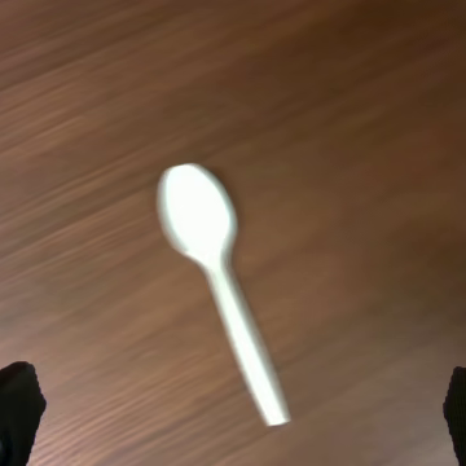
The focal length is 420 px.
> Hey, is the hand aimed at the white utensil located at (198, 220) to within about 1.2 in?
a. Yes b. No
b
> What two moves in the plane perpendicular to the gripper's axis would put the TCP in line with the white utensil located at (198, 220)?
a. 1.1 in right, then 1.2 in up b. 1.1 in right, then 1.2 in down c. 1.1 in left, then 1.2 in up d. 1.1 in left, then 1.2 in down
d
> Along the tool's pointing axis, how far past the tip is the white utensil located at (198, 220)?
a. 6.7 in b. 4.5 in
a
